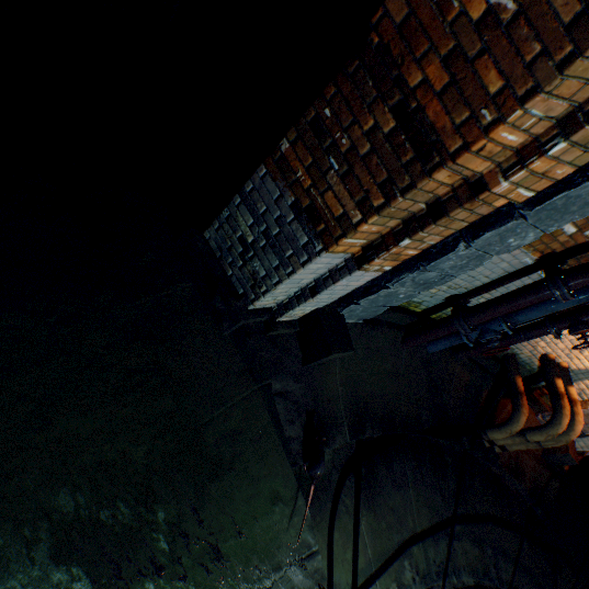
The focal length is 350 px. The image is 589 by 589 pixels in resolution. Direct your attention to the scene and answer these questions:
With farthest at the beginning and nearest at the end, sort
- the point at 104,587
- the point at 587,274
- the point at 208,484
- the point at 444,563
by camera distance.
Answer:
the point at 444,563
the point at 587,274
the point at 208,484
the point at 104,587

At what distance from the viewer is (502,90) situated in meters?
1.64

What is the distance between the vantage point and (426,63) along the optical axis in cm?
182

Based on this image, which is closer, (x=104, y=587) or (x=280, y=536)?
(x=104, y=587)

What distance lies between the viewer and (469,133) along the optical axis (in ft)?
5.89

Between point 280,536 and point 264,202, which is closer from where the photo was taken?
point 264,202

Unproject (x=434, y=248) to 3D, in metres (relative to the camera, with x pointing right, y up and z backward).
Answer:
(1.13, 0.36, -2.84)

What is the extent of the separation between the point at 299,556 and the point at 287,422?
116 centimetres

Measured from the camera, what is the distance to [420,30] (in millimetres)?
1789

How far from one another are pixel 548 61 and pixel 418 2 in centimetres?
69

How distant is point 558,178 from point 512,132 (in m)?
0.57

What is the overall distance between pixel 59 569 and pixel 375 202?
10.3 ft

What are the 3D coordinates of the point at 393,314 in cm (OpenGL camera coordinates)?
(124, -26, -439)

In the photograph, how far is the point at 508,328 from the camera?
425 centimetres

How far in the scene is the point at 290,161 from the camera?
2534 mm

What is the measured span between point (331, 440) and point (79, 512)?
227 cm

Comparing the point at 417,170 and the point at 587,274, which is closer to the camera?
the point at 417,170

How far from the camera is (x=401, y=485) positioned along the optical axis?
13.7 feet

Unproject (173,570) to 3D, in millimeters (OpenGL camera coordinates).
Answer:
(-918, -2106, -2565)

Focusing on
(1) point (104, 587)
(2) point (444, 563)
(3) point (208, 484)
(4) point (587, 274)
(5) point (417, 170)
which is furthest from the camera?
(2) point (444, 563)

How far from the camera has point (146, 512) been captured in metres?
2.62

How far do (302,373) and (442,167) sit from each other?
7.73 ft

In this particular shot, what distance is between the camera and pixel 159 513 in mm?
2668
